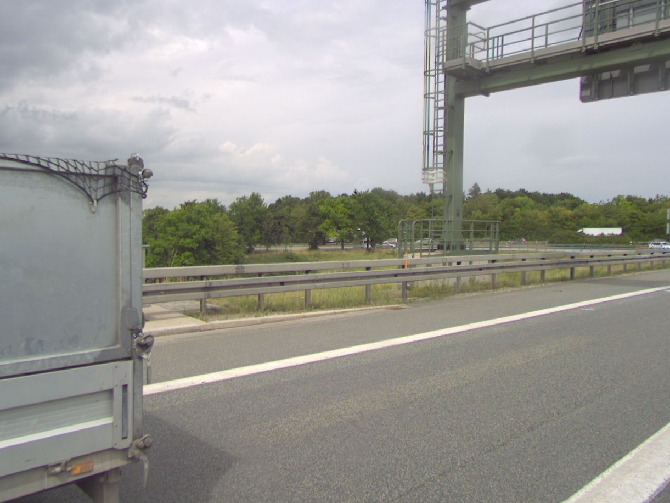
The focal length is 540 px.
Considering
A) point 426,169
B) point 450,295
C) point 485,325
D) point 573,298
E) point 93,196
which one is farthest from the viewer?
point 426,169

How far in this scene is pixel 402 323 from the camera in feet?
32.0

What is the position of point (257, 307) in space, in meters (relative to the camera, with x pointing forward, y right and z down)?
(10.53, -1.52, 1.05)

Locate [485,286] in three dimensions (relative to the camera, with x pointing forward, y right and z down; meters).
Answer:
(16.84, 4.41, 1.01)

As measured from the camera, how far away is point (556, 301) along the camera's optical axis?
13090mm

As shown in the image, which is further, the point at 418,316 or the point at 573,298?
the point at 573,298

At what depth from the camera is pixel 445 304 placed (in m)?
12.3

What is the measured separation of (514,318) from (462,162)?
365 inches

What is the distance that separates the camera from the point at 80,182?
2.13 metres

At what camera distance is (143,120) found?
2317 mm

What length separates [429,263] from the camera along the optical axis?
16.9 meters

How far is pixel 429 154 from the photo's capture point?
687 inches

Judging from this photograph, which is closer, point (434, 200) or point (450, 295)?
point (450, 295)

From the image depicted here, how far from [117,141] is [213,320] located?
22.7 ft

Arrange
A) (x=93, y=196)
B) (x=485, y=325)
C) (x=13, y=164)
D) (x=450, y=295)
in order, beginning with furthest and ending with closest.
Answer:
(x=450, y=295), (x=485, y=325), (x=93, y=196), (x=13, y=164)

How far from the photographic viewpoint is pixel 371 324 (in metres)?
9.53

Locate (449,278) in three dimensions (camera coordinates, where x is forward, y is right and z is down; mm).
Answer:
(17331, 3472, 793)

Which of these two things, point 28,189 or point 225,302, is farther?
point 225,302

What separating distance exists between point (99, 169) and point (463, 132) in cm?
1752

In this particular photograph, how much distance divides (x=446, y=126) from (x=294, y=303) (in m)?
9.52

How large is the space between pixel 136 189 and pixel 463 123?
57.1 ft

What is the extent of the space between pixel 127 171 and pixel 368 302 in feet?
35.7

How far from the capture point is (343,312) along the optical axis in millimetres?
10991
